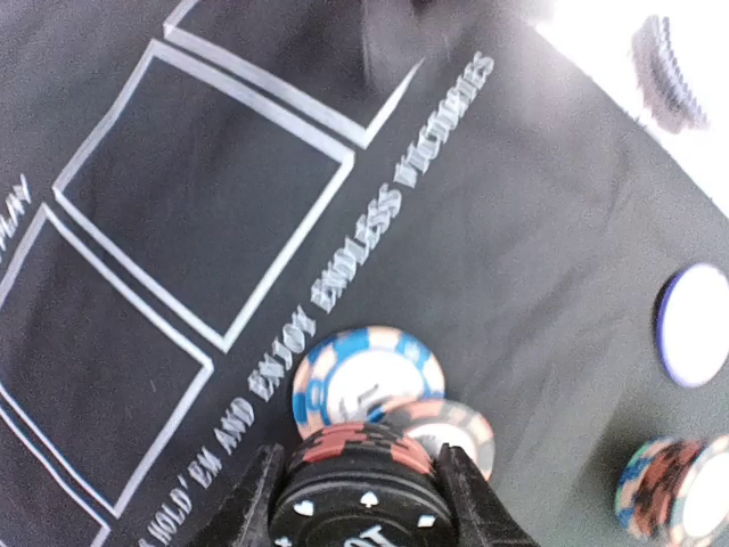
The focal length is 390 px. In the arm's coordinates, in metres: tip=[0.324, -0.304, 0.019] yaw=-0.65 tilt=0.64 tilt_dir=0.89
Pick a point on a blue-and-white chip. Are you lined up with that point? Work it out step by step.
Blue-and-white chip: pixel (367, 382)
Where the gripper would land if lowered vertically: (361, 452)
Gap right in the image ≈ 0.001 m
Gap up in the image ≈ 0.022 m
Image right, in the arm's axes = (cos(yaw), sin(yaw)) = (cos(-0.65), sin(-0.65)) = (0.796, -0.605)
Image up, in the arm's axes = (-sin(yaw), cos(yaw)) = (0.605, 0.796)
Move = gap right × image right + gap up × image up = 0.001 × (0.796, -0.605) + 0.022 × (0.605, 0.796) = (0.014, 0.017) m
New position = tip + move = (0.324, -0.304) + (0.014, 0.017) = (0.338, -0.287) m
Length of the move = √(0.014² + 0.017²) = 0.022 m
Lined up (within 0.02 m)? 0.022 ≥ 0.02, so no
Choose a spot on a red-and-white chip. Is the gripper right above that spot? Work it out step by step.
Red-and-white chip: pixel (461, 431)
Where the gripper would land if lowered vertically: (361, 452)
Gap right in the image ≈ 0.026 m
Gap up in the image ≈ 0.009 m
Image right, in the arm's axes = (cos(yaw), sin(yaw)) = (cos(-0.65), sin(-0.65)) = (0.796, -0.605)
Image up, in the arm's axes = (-sin(yaw), cos(yaw)) = (0.605, 0.796)
Move = gap right × image right + gap up × image up = 0.026 × (0.796, -0.605) + 0.009 × (0.605, 0.796) = (0.026, -0.009) m
New position = tip + move = (0.324, -0.304) + (0.026, -0.009) = (0.350, -0.313) m
Length of the move = √(0.026² + (-0.009)²) = 0.028 m
Lined up (within 0.02 m)? 0.028 ≥ 0.02, so no
